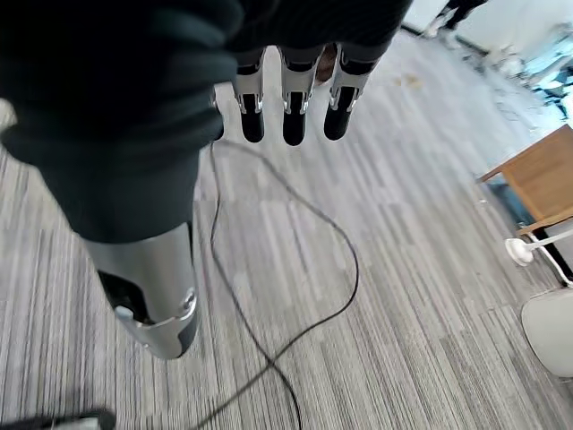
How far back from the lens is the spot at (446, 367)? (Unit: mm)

824

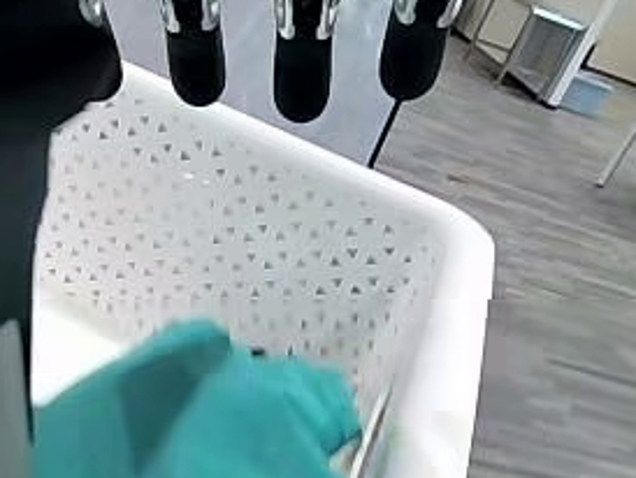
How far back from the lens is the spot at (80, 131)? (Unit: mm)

370

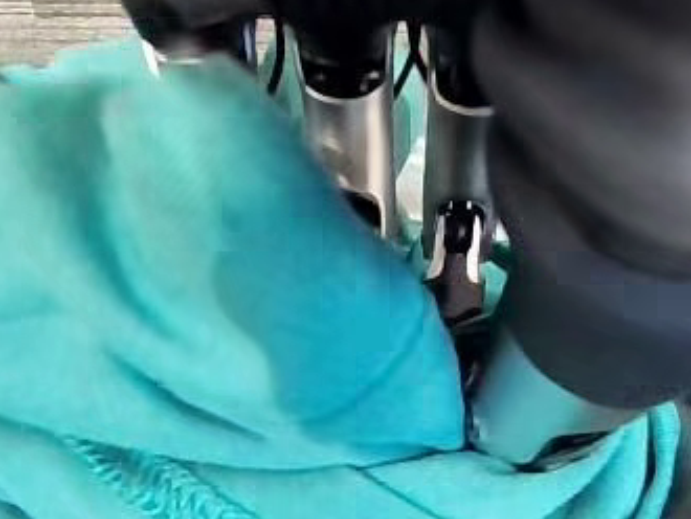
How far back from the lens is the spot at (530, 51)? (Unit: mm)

60

